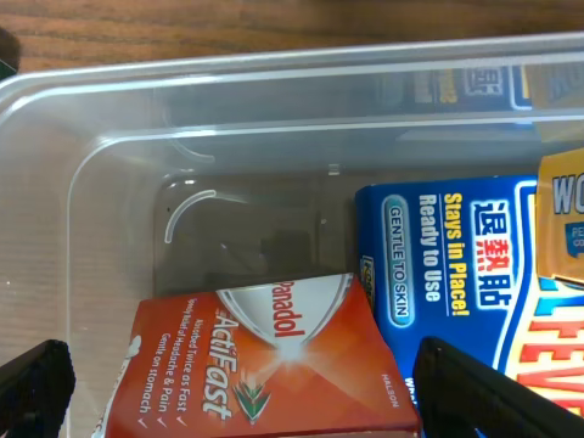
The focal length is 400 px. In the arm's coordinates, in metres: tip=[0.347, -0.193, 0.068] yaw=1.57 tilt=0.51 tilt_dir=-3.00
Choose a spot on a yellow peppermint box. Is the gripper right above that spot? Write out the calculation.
Yellow peppermint box: at (577, 239)
Spot straight below the gripper: (244, 306)
Gap right in the picture ≈ 0.100 m
Gap up in the picture ≈ 0.031 m
Picture right, in the arm's axes = (cos(yaw), sin(yaw)) = (cos(1.57), sin(1.57)) = (0.001, 1.000)
Picture up, in the arm's axes = (-sin(yaw), cos(yaw)) = (-1.000, 0.001)
Move = gap right · picture right + gap up · picture up = 0.100 · (0.001, 1.000) + 0.031 · (-1.000, 0.001) = (-0.031, 0.100) m
New position = tip + move = (0.347, -0.193) + (-0.031, 0.100) = (0.316, -0.093) m
Distance to move = √((-0.031)² + 0.100²) = 0.105 m
Lined up (within 0.02 m)? 0.105 ≥ 0.02, so no
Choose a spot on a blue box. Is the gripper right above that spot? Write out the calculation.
Blue box: at (455, 287)
Spot straight below the gripper: (244, 306)
Gap right in the picture ≈ 0.074 m
Gap up in the picture ≈ 0.014 m
Picture right, in the arm's axes = (cos(yaw), sin(yaw)) = (cos(1.57), sin(1.57)) = (0.001, 1.000)
Picture up, in the arm's axes = (-sin(yaw), cos(yaw)) = (-1.000, 0.001)
Move = gap right · picture right + gap up · picture up = 0.074 · (0.001, 1.000) + 0.014 · (-1.000, 0.001) = (-0.014, 0.074) m
New position = tip + move = (0.347, -0.193) + (-0.014, 0.074) = (0.333, -0.119) m
Distance to move = √((-0.014)² + 0.074²) = 0.075 m
Lined up (within 0.02 m)? 0.075 ≥ 0.02, so no
